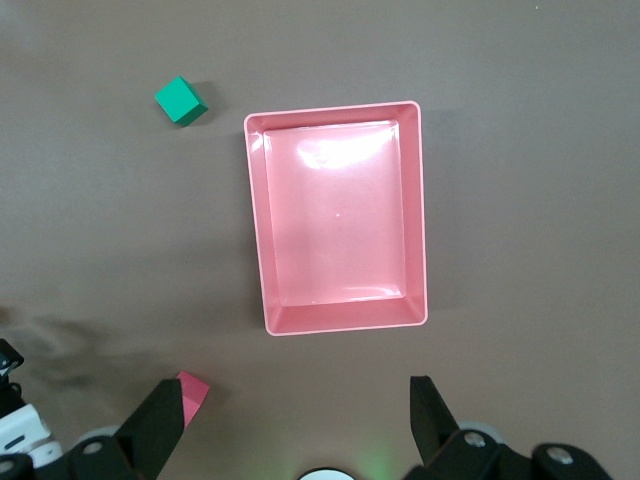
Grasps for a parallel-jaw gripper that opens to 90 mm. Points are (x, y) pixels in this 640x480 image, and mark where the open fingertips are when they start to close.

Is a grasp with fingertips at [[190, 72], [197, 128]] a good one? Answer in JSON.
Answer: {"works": true}

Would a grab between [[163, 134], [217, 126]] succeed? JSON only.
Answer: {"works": false, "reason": "slips"}

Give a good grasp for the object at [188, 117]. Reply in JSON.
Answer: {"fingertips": [[159, 111], [214, 106]]}

